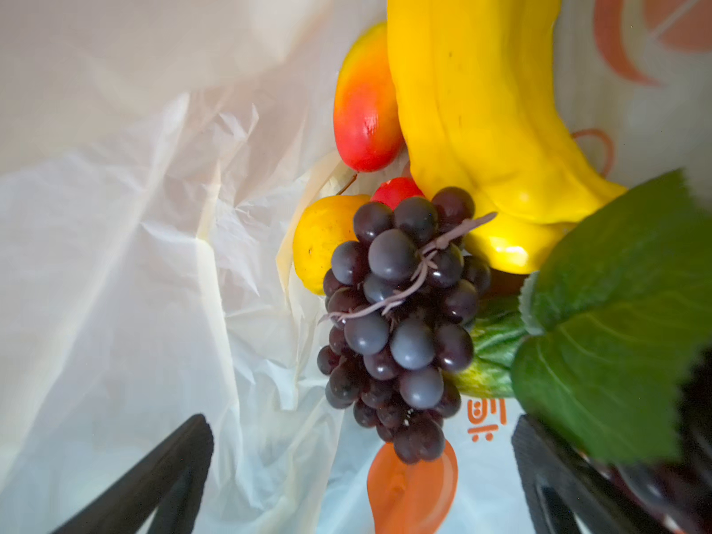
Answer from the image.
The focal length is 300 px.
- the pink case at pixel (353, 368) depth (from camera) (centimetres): not in the image
